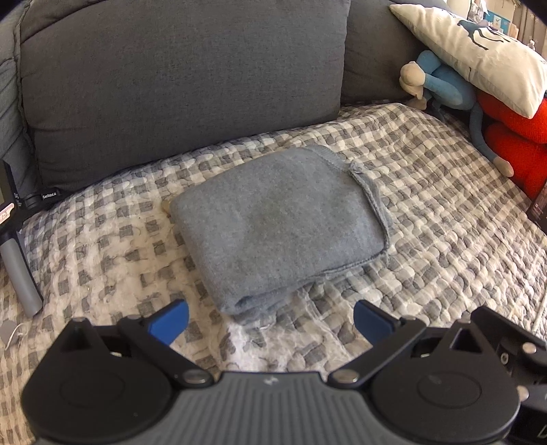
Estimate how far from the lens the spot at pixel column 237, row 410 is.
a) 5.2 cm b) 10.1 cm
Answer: a) 5.2 cm
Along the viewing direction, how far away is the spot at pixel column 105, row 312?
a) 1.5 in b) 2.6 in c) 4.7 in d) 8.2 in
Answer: d) 8.2 in
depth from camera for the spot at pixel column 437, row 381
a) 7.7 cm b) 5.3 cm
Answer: b) 5.3 cm
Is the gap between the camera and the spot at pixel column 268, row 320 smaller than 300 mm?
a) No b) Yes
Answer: b) Yes
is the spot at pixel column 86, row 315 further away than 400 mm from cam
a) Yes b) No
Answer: b) No
